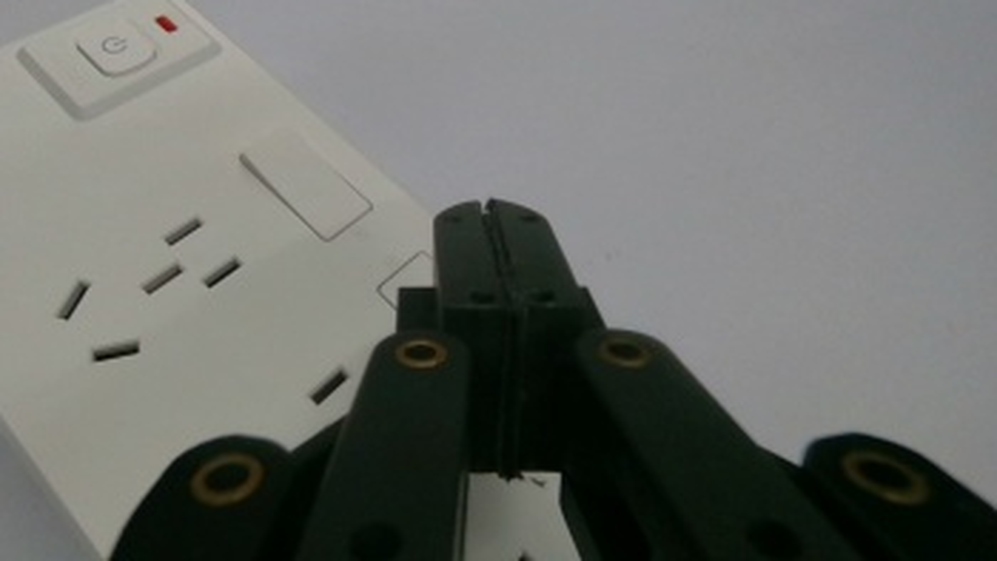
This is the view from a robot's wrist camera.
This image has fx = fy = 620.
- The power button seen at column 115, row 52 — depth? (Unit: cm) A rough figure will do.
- About 15cm.
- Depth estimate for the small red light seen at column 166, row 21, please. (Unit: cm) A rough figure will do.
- About 15cm.
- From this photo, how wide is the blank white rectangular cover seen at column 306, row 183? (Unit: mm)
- About 14mm.
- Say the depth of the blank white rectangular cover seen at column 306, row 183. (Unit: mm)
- About 135mm.
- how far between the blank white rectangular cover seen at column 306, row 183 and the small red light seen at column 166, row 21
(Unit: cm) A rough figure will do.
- About 6cm.
